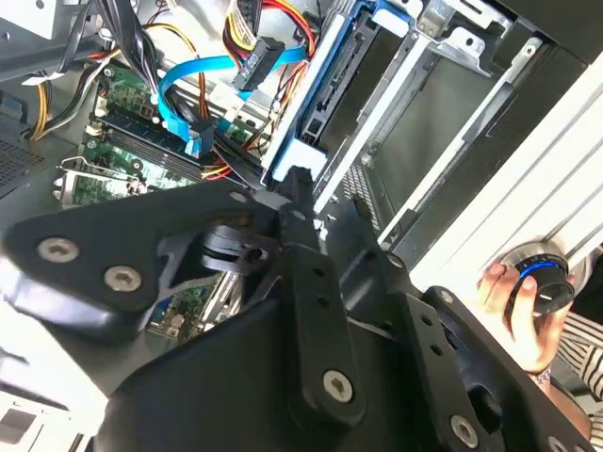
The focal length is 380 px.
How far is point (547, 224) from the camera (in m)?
0.405
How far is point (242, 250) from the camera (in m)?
0.105
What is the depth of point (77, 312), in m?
0.061
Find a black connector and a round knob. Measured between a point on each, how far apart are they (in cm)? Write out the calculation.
Black connector: pixel (268, 49), depth: about 14.7 cm
Round knob: pixel (541, 261), depth: about 40.1 cm
Offset in the image plane: about 29.5 cm
Depth offset = 40.1 - 14.7 = 25.4 cm
Straight-line distance = sqrt(offset in the image plane^2 + depth offset^2) = sqrt(29.5^2 + 25.4^2) = 38.9 cm
